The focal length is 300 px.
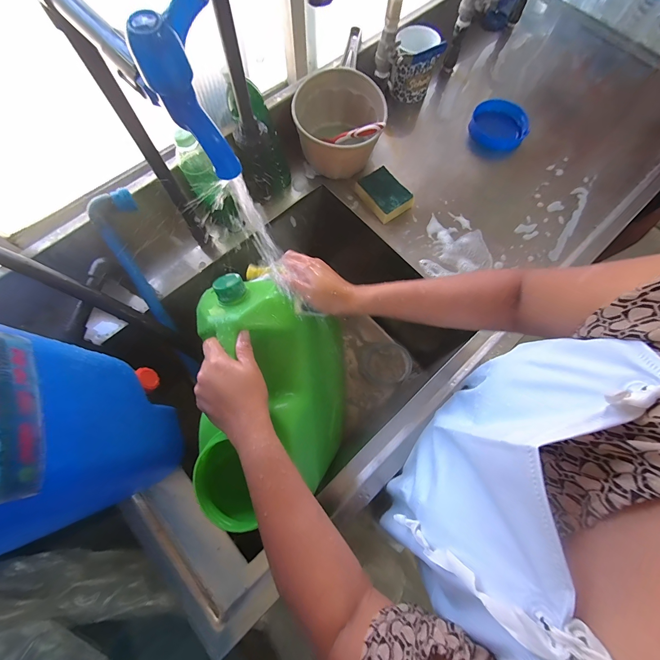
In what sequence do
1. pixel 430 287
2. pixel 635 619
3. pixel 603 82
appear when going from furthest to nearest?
pixel 603 82
pixel 430 287
pixel 635 619

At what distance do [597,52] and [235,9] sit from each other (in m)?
0.947

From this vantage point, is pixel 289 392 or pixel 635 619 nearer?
pixel 635 619

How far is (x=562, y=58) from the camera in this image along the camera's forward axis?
2.720ft

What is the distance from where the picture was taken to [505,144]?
64.1cm

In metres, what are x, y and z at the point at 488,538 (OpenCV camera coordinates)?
(0.110, 0.144, 0.207)

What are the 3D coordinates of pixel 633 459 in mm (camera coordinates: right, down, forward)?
(170, 72, 169)

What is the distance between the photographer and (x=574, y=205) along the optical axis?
615mm

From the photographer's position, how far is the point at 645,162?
0.652 meters

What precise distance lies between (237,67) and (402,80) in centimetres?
42.9

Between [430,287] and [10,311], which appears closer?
[430,287]

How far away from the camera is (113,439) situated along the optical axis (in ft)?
1.020

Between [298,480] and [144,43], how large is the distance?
1.192ft

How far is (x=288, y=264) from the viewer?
16.33 inches

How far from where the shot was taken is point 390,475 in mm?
468

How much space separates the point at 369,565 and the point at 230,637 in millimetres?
236

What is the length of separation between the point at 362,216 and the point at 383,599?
571 millimetres

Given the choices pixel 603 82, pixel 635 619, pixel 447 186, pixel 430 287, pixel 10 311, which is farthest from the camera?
pixel 603 82

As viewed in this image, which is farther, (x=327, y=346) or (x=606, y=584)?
(x=327, y=346)

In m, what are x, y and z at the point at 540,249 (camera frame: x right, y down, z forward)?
(0.409, -0.156, 0.584)

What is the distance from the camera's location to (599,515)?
16.7cm

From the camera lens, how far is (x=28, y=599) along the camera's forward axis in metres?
0.358

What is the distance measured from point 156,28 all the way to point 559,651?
37.9cm
